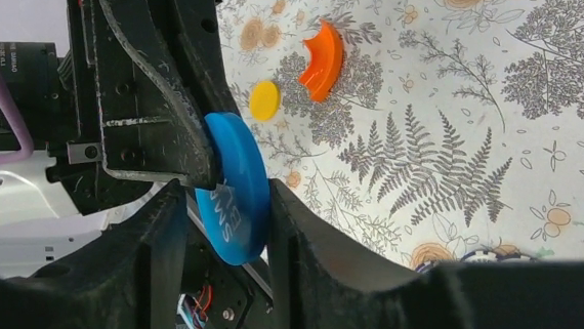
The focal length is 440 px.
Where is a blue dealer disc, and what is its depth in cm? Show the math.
Position in the image: (234, 205)
Endpoints: (233, 114), (233, 264)
Span in the image = 264 - 114 = 150 px
Real span ≈ 4.8 cm
Distance from the camera = focal length * real span / span in the image = 440 * 4.8 / 150 = 14.1 cm
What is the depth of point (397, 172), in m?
0.396
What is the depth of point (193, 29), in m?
0.190
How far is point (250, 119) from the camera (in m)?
0.566
